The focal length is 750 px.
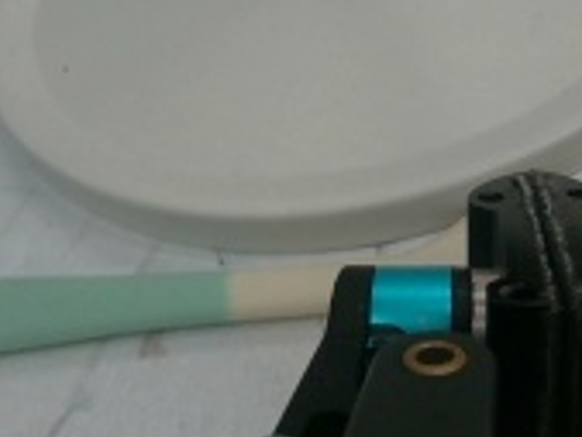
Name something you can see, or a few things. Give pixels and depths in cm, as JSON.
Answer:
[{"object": "spatula", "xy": [70, 311], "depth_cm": 16.2}]

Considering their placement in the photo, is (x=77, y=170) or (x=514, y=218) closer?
(x=514, y=218)

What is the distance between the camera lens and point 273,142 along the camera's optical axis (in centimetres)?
16.8

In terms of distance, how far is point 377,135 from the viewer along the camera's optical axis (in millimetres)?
161

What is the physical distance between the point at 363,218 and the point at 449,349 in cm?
8.2

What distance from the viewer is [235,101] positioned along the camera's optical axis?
0.18 metres

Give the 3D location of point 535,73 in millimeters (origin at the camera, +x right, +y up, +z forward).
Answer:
(54, 32, 160)

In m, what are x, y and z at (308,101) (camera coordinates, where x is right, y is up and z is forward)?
(0.005, 0.027, 0.174)

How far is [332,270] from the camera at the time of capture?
0.15 m

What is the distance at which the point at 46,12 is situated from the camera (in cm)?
22.7

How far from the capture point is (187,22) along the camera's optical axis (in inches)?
8.15

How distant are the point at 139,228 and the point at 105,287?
1.8 centimetres

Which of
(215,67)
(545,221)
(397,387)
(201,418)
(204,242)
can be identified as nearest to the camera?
(397,387)

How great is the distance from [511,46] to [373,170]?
0.05 m

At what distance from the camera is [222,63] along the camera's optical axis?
19.2cm

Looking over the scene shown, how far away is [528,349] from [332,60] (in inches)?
4.79

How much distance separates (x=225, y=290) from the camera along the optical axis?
15.6 centimetres

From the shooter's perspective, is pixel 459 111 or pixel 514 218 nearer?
pixel 514 218
